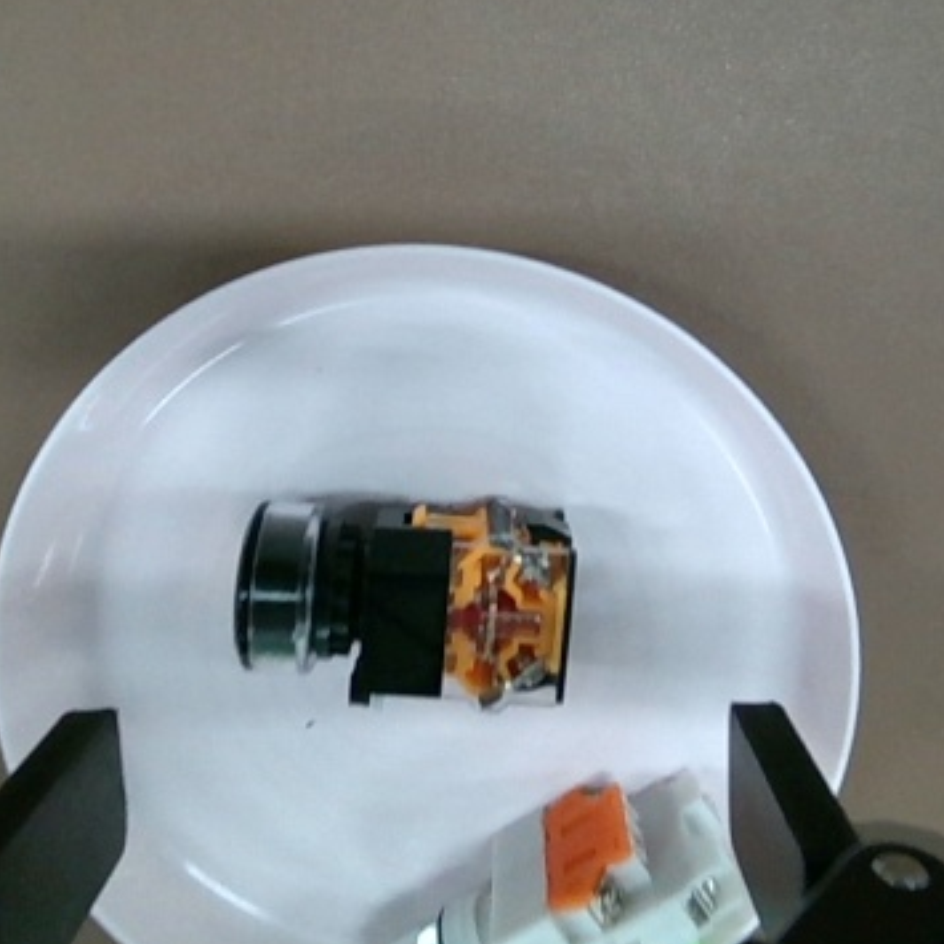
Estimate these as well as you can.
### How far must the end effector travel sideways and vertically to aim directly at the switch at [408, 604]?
Left 5mm, up 6mm

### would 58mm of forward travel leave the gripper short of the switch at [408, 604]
No

